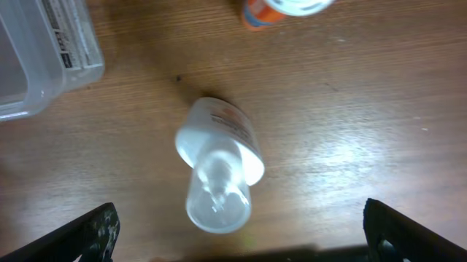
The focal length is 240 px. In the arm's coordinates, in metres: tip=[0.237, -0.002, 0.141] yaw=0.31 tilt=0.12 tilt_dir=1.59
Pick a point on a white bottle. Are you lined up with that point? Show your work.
White bottle: at (216, 143)
Spot straight below the gripper: (229, 193)
Offset right in the image ≈ -0.007 m
Offset up in the image ≈ 0.013 m
Image right, in the arm's axes = (cos(yaw), sin(yaw)) = (cos(0.31), sin(0.31)) = (0.952, 0.305)
Image up, in the arm's axes = (-sin(yaw), cos(yaw)) = (-0.305, 0.952)
Move = offset right × image right + offset up × image up = -0.007 × (0.952, 0.305) + 0.013 × (-0.305, 0.952) = (-0.011, 0.010) m
New position = tip + move = (0.237, -0.002) + (-0.011, 0.010) = (0.226, 0.008) m
Length of the move = √((-0.011)² + 0.010²) = 0.015 m
Lined up (within 0.02 m)? 0.015 < 0.02, so yes
